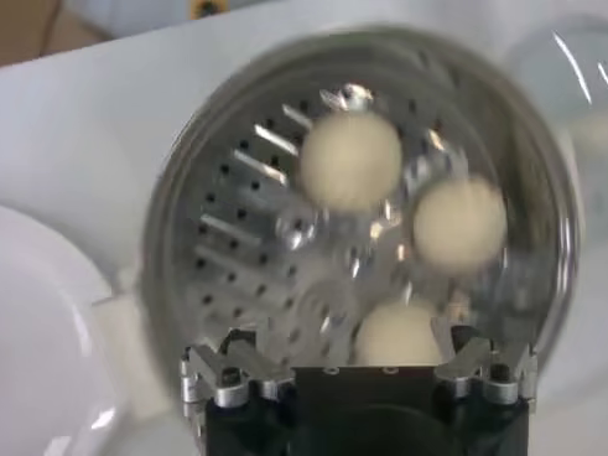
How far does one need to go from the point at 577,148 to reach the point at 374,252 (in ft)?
1.219

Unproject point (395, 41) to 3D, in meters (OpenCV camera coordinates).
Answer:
(0.057, -0.116, 0.252)

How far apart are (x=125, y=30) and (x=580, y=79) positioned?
2.742 feet

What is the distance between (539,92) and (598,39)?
0.368 feet

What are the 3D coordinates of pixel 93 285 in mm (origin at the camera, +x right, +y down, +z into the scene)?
(-207, 57, 419)

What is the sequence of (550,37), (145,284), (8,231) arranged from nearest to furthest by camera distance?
(145,284), (8,231), (550,37)

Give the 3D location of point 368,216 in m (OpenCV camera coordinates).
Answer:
(0.052, -0.009, 0.324)

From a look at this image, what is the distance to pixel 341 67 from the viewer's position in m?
0.293

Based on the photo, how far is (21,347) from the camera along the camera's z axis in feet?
1.370

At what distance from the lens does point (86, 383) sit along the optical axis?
16.99 inches

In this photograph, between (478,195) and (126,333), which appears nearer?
(126,333)

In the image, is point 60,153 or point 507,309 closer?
point 507,309

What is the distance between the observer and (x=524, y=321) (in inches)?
12.32

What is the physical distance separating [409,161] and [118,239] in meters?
0.296

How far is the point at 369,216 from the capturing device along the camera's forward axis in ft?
1.063

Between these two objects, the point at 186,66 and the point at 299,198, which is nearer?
the point at 299,198

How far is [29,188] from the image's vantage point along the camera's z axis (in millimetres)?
409

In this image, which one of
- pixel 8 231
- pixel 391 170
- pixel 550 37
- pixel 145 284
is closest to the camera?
pixel 145 284

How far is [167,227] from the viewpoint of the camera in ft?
0.858

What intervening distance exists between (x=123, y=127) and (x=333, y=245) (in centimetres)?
25.1

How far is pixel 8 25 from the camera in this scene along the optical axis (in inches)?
40.67

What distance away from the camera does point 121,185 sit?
423 millimetres

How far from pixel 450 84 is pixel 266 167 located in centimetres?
14.5
